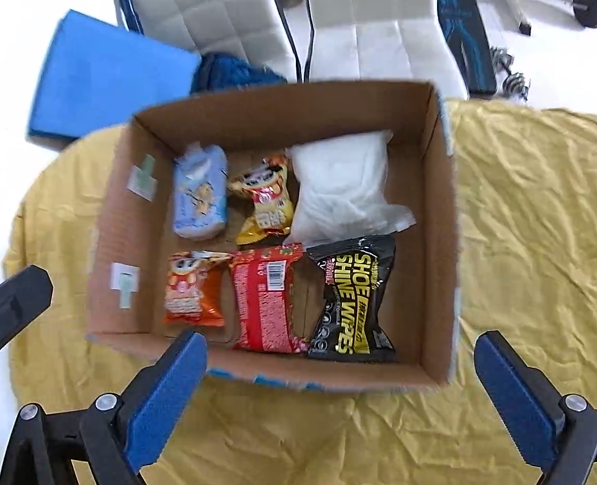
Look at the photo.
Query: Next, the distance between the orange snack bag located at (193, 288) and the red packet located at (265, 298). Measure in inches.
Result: ~2.8 inches
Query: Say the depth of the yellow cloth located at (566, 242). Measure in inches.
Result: I'd say 10.3 inches.
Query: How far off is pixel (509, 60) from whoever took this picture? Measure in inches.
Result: I'd say 38.6 inches.
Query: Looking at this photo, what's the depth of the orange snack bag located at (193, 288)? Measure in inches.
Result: Roughly 11.7 inches.
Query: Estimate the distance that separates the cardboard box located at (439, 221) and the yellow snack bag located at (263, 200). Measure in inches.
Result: It's about 6.5 inches.
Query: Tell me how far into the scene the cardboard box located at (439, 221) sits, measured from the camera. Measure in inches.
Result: 9.6 inches from the camera.
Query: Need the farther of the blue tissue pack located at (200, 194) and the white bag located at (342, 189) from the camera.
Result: The more distant is the blue tissue pack.
